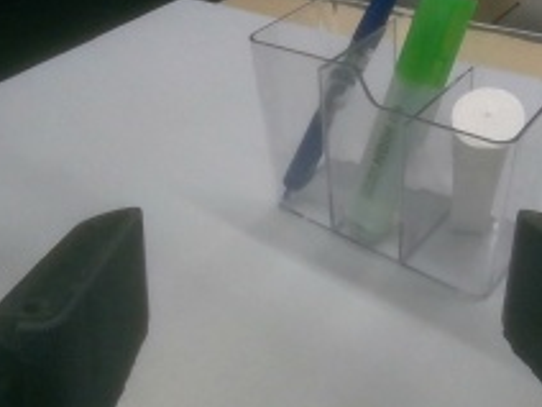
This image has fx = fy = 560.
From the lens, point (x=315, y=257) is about 0.285 metres away.
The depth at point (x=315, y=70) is 0.237 metres.
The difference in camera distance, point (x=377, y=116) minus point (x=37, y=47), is -0.818 metres.
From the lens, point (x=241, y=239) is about 0.303 metres away.
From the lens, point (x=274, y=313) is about 0.261 metres away.
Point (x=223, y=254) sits 0.296 metres from the camera.
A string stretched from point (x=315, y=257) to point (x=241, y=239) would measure 0.044 metres.
